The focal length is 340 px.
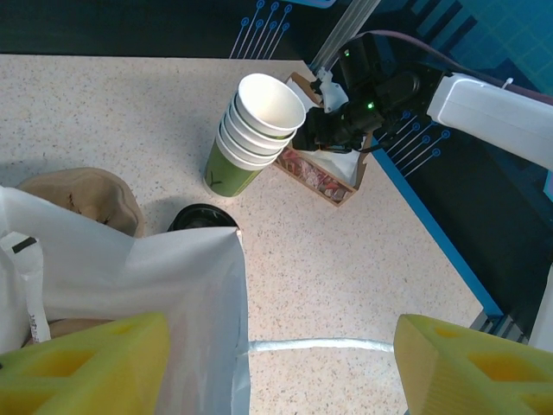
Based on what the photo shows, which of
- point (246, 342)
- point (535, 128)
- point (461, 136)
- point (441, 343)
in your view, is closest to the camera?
point (441, 343)

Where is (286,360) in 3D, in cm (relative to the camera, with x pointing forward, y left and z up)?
(43.0, -1.3, -19.7)

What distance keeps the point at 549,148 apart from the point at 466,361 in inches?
14.93

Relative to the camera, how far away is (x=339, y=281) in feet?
1.762

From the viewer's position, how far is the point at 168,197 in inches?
18.57

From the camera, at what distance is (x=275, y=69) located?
2.532 feet

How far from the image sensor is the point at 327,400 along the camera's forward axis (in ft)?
1.402

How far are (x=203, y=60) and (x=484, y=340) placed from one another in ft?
2.299

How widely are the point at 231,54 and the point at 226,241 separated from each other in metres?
0.629

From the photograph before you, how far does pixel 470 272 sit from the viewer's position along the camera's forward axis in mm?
732

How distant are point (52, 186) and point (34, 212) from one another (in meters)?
0.196

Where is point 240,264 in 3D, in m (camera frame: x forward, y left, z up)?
(0.170, 0.018, -0.029)

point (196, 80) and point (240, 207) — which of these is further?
point (196, 80)

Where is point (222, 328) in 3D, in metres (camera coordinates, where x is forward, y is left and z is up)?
(0.166, 0.027, -0.060)

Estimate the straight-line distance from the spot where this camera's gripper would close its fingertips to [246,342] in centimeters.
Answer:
6.4

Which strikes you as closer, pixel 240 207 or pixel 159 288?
pixel 159 288

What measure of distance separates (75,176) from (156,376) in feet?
0.998

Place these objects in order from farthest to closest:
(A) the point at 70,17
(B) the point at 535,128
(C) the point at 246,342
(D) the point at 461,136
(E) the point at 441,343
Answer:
(D) the point at 461,136
(A) the point at 70,17
(B) the point at 535,128
(C) the point at 246,342
(E) the point at 441,343

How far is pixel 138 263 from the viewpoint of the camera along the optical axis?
179 mm

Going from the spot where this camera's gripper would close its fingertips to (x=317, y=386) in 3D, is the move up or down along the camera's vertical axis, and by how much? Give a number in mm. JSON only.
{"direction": "down", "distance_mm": 196}

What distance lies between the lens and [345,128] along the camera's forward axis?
20.47 inches

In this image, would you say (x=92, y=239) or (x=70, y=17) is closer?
(x=92, y=239)

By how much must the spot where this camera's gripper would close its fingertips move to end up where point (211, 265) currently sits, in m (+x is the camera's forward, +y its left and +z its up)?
(0.091, 0.037, 0.002)

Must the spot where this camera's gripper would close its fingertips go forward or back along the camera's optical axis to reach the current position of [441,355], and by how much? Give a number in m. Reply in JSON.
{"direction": "back", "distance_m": 0.025}

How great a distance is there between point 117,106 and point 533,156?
0.550 metres

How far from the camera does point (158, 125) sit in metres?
0.529

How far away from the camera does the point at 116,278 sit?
7.42 inches
